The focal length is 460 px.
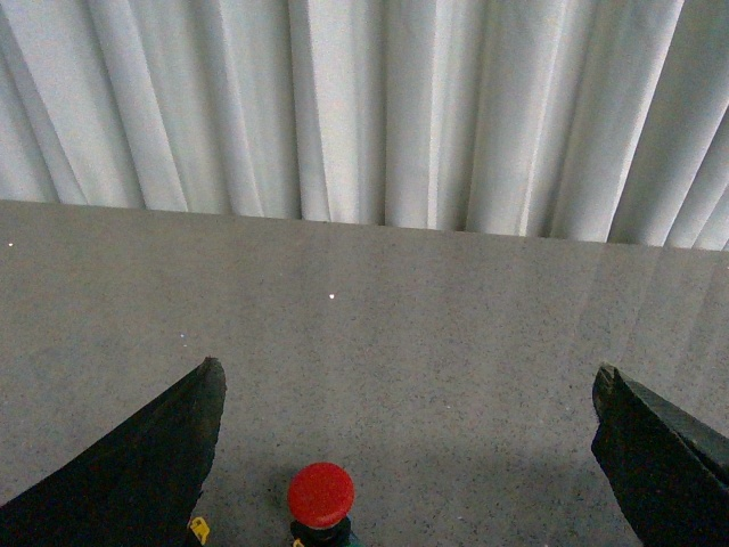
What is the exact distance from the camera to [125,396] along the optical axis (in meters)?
0.414

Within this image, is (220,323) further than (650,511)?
Yes

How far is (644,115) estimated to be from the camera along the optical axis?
55.8cm

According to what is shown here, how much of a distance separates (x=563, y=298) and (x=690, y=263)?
234 mm

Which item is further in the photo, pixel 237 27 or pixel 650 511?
pixel 237 27

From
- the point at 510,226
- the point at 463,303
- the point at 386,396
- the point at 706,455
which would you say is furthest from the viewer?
the point at 510,226

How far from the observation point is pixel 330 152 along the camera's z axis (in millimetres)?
653

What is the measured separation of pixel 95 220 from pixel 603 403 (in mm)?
841

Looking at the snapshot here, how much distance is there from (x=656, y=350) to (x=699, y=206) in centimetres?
27.9

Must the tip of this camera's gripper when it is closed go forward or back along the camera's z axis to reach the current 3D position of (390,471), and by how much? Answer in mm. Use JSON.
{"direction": "forward", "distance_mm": 243}

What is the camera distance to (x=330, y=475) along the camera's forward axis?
0.877 ft

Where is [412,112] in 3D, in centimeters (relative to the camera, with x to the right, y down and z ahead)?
(6.5, -22.5, 60.9)

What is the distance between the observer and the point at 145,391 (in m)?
0.418

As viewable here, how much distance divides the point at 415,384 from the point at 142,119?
555mm

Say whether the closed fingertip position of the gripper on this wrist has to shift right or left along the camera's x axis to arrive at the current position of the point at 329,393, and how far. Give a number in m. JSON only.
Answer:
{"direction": "left", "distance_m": 0.040}

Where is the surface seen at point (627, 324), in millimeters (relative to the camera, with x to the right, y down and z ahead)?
(298, 50, 512)

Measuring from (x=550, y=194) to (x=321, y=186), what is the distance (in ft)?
1.134

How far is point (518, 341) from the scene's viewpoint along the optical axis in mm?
483

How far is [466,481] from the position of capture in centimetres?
33.8

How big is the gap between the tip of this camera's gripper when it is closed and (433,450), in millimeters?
287

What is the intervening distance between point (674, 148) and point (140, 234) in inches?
30.43

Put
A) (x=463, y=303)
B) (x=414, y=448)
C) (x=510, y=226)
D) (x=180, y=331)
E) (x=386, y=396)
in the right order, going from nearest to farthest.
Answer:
(x=414, y=448)
(x=386, y=396)
(x=180, y=331)
(x=463, y=303)
(x=510, y=226)

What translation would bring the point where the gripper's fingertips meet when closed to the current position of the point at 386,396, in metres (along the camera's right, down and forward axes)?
(0.012, 0.084, 0.311)

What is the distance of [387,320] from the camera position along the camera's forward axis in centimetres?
51.4

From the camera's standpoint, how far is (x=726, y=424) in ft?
1.271

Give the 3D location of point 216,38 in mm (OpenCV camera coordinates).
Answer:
(-189, -311, 579)

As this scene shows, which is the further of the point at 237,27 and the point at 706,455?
the point at 237,27
